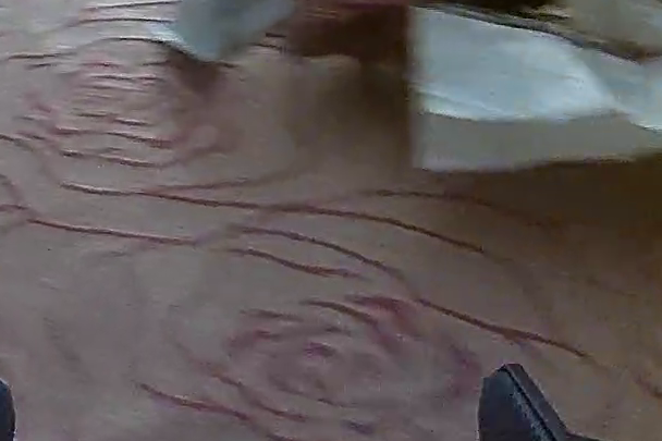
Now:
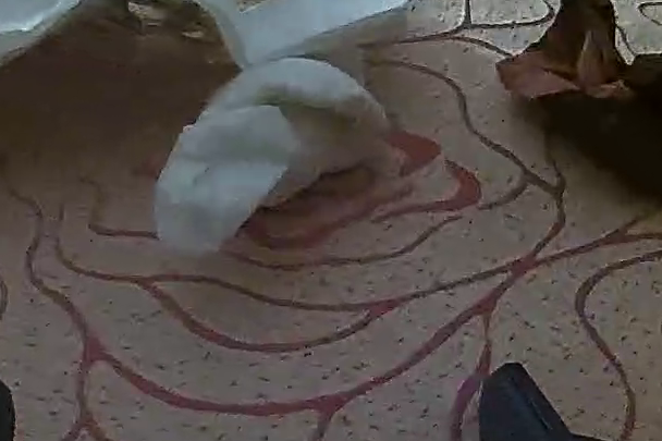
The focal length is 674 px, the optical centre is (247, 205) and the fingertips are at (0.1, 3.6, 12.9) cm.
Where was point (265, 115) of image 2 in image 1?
out of view
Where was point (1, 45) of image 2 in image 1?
[655, 141]
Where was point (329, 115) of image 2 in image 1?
out of view
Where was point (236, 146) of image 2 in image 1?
out of view
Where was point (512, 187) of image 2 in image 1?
out of view
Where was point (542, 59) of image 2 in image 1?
out of view
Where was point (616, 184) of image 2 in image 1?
out of view
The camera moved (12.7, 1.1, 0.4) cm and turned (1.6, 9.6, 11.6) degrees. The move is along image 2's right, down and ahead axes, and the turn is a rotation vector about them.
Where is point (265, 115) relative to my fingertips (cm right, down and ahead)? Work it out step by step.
Same point in image 1: out of view, so can't triangulate
Depth by eye ≈ 14.1 cm
Right of the camera = (x - centre x) × depth / focal length = (265 - 247) × 14.1 / 674 = 0.4 cm
Down from the camera = (y - centre y) × depth / focal length = (115 - 205) × 14.1 / 674 = -1.9 cm
Offset = (right, down, depth) - fingertips = (0.4, -1.9, 14.1) - (0.1, 3.6, 12.9) = (0.3, -5.5, 1.2) cm
Between the fingers? no
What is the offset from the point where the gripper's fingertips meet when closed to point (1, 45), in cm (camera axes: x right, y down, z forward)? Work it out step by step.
Same point in image 1: (655, 141)
Lens distortion: too large to triangulate
Depth by eye ≈ 15.2 cm
Right of the camera ≈ -5.9 cm
Down from the camera ≈ -3.9 cm
Offset = (right, down, depth) - fingertips = (-5.9, -3.9, 15.2) - (0.1, 3.6, 12.9) = (-6.0, -7.5, 2.3) cm
Between the fingers? no
